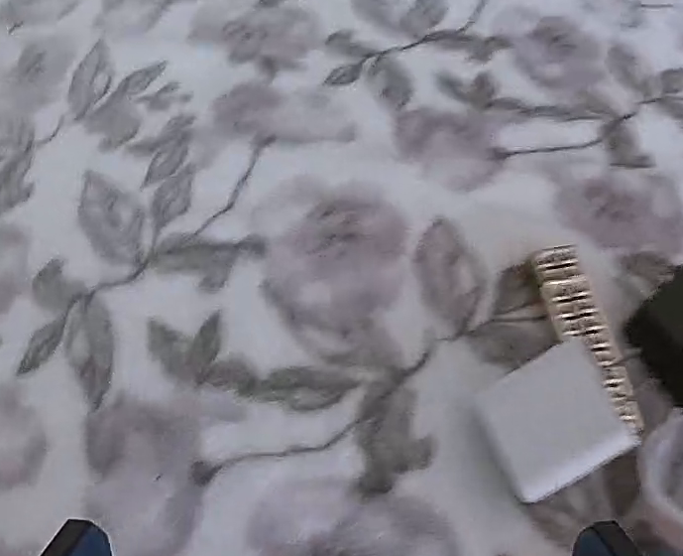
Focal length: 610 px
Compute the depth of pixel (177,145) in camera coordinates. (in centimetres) 27.8 centimetres.
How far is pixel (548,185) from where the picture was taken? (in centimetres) 27.2 centimetres.
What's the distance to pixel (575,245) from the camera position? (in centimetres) 25.6 centimetres.
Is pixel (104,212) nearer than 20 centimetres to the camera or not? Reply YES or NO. NO.
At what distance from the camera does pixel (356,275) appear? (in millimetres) 245 millimetres.
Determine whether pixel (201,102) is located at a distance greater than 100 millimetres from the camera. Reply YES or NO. YES.
